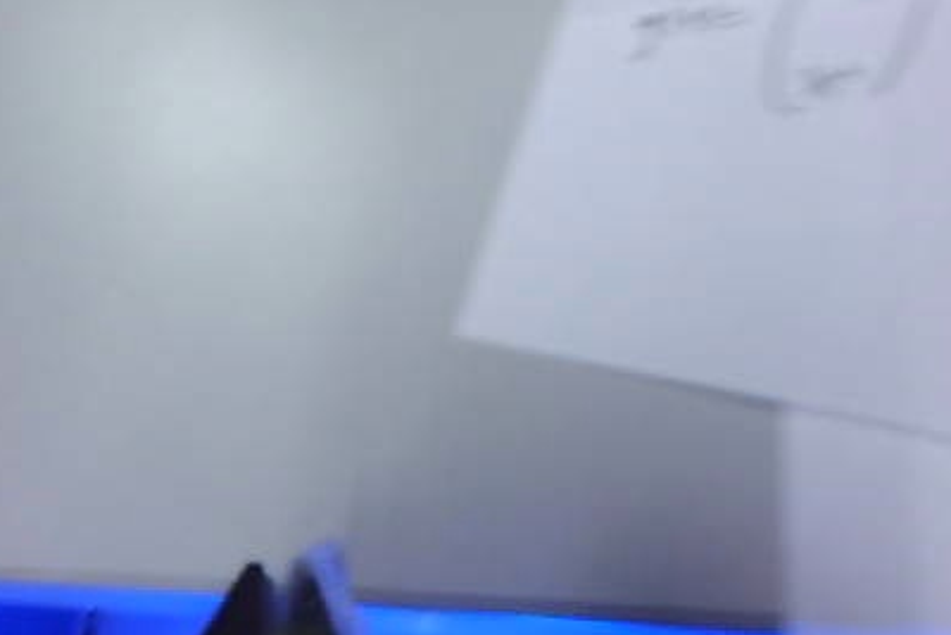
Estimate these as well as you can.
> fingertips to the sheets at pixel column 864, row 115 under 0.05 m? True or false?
false
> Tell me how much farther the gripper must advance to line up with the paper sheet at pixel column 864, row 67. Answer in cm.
About 6.1 cm.
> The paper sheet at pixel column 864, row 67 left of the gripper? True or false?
false
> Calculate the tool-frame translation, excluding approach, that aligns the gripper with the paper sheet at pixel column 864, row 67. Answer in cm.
Right: 6.9 cm and up: 2.0 cm.
